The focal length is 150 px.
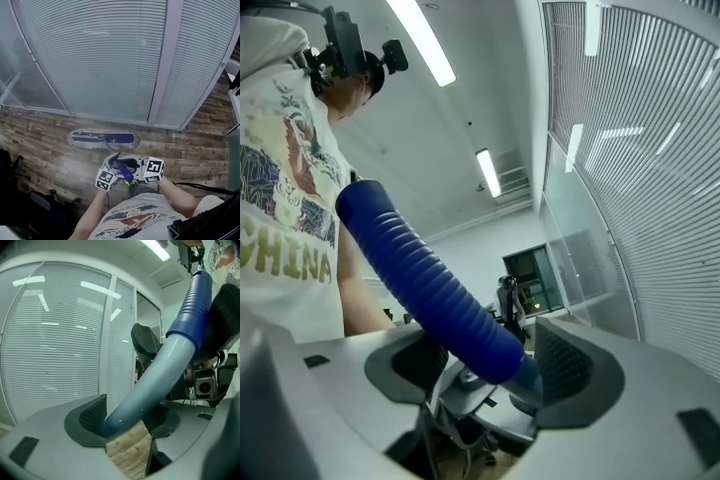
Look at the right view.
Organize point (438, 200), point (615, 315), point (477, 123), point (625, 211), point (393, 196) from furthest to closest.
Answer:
point (438, 200) → point (393, 196) → point (477, 123) → point (615, 315) → point (625, 211)

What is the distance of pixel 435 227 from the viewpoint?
453.6 cm

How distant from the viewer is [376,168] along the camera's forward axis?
97.01 inches

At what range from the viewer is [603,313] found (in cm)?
131.4

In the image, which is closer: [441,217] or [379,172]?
[379,172]

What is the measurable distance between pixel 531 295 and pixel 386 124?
472.5 cm

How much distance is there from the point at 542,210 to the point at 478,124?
2128 mm

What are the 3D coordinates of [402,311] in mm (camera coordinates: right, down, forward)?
(-2371, 2138, 4034)

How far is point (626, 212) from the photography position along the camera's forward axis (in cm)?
69.5

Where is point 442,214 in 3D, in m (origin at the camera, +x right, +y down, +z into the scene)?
(-1.128, -0.771, 4.405)

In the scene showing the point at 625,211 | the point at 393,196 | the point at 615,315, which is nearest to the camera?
the point at 625,211

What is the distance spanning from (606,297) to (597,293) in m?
0.22

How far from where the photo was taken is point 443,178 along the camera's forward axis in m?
3.27

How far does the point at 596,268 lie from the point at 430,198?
3.75 metres

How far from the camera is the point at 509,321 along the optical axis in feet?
5.14

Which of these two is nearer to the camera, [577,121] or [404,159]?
[577,121]

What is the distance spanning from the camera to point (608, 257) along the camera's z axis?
1.04m

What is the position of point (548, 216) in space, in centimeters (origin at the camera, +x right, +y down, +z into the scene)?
(132.4, -46.4, 267.2)

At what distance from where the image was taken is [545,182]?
87.55 inches

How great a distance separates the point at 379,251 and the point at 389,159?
3.28m

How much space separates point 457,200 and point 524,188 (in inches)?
71.59

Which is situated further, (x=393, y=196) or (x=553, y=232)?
(x=393, y=196)

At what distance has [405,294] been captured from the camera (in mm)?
68
